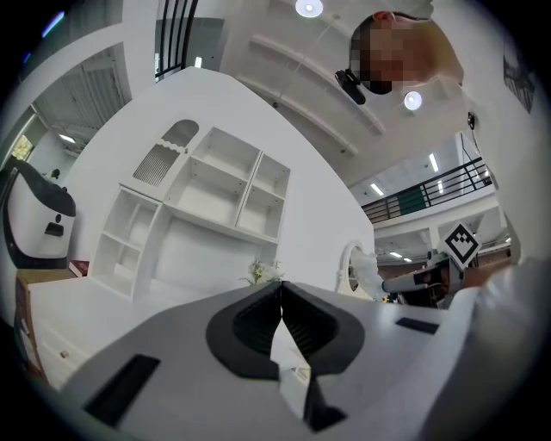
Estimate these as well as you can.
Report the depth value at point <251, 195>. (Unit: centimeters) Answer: 95.7
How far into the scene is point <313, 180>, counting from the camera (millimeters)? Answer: 1507
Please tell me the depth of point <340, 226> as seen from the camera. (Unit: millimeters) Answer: 1536
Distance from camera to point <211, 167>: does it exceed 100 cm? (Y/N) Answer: N
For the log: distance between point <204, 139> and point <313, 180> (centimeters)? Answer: 121.6
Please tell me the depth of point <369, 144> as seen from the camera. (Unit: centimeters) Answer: 437.7
